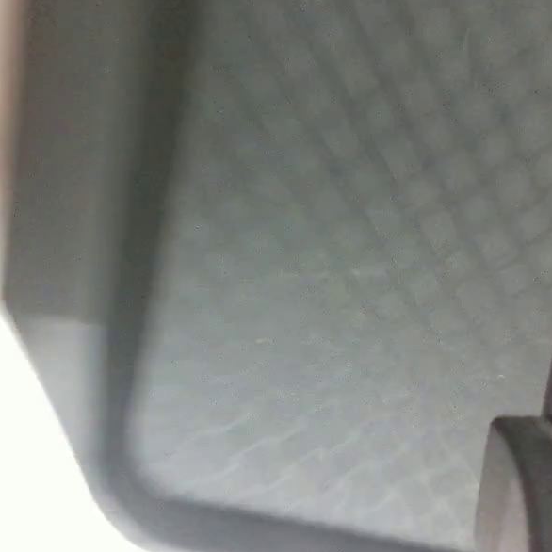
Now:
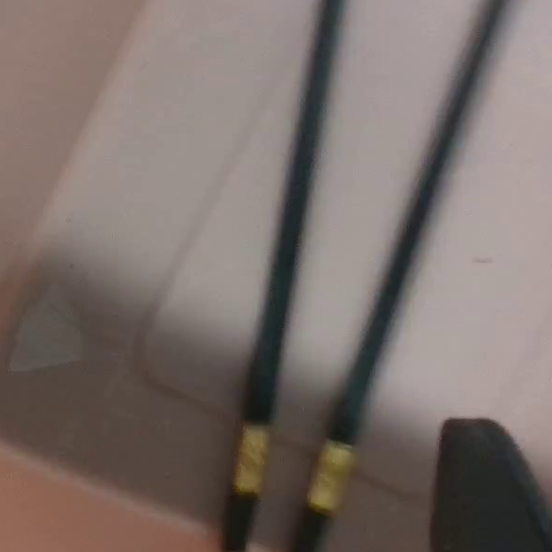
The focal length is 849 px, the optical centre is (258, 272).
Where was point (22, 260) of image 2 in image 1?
out of view
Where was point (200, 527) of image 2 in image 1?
out of view
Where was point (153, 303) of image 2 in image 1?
out of view
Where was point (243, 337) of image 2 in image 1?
out of view
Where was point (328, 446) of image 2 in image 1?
out of view
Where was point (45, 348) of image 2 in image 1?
out of view
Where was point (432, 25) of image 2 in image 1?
out of view
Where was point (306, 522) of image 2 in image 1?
out of view
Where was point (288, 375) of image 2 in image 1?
out of view
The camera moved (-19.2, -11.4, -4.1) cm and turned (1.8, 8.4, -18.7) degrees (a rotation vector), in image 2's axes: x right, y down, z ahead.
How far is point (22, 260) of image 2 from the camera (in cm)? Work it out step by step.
Same point in image 1: out of view, so can't triangulate
Estimated depth ≈ 20.6 cm
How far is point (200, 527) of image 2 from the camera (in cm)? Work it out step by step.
Same point in image 1: out of view, so can't triangulate
Estimated depth ≈ 23.0 cm
